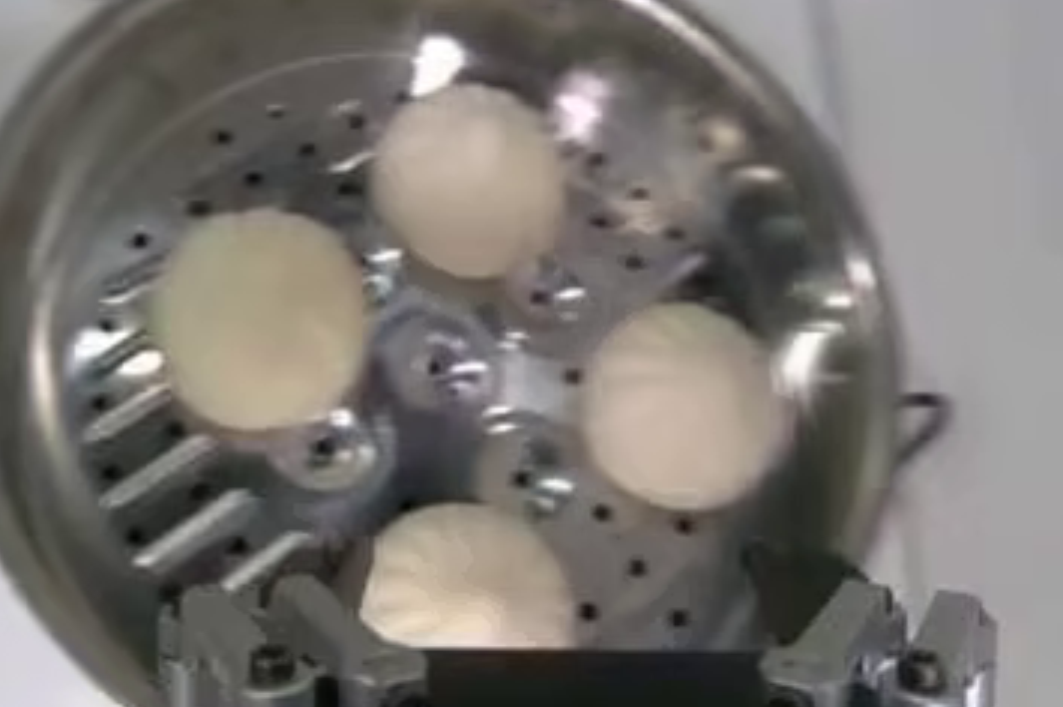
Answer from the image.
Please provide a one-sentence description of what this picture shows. Four round, pale buns rest in a shiny, perforated metal steamer, with the jaws of a gripper visible at the bottom edge of the picture.
Let's figure out how wide the baozi at (468, 178) is. In centimeters, please. 7.5
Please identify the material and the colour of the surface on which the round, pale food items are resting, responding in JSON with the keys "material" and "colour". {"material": "metal", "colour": "silver"}
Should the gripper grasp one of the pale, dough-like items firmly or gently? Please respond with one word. Gently
What's the as-the-crow-flies distance from the steamer at (31, 223) to the baozi at (468, 178) (centimeters)? 14.9
Can you tell how far the steamer at (31, 223) is from the camera (centimeters)? 31.6
